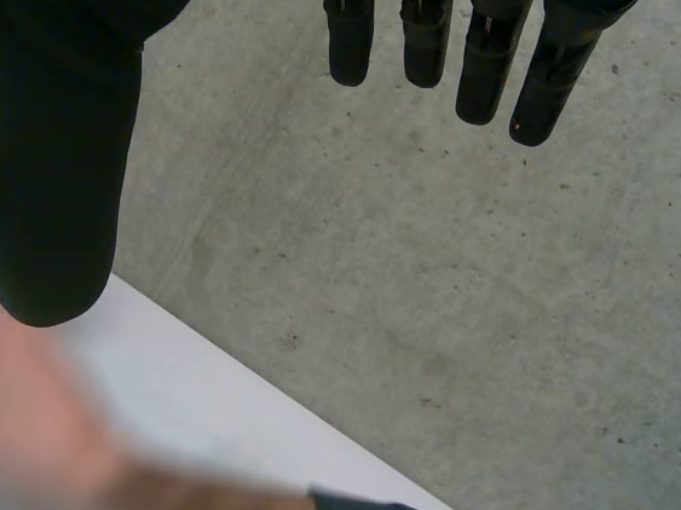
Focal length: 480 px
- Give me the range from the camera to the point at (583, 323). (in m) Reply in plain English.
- 0.617 m.
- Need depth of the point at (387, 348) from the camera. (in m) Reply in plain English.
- Depth: 0.664 m.
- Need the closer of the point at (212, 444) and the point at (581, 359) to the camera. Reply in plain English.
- It's the point at (212, 444).
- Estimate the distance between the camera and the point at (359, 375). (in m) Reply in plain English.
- The depth is 0.674 m.
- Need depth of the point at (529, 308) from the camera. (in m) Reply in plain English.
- Maybe 0.627 m.
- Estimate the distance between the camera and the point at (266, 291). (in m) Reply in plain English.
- 0.685 m.
